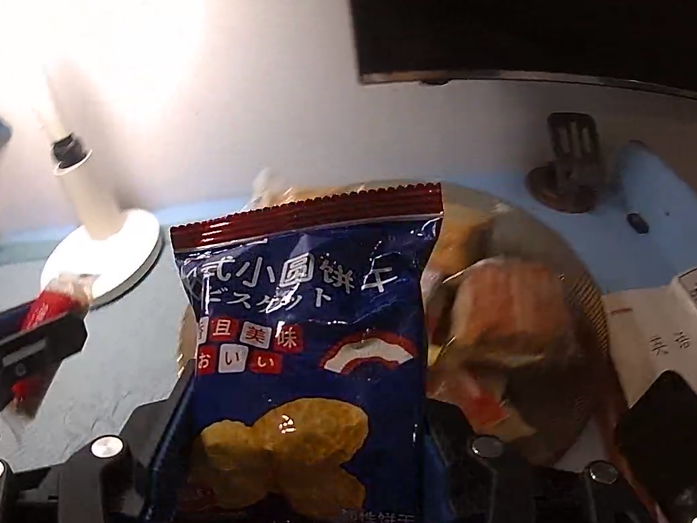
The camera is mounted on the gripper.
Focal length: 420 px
Q: Does a 3.3 centimetres opening suffice to grasp the blue biscuit bag across its width?
A) No B) Yes
A: A) No
Q: Guess how far the blue biscuit bag is from the lens.
A) 6.5 centimetres B) 9.2 centimetres C) 3.2 centimetres D) 4.5 centimetres
A: B) 9.2 centimetres
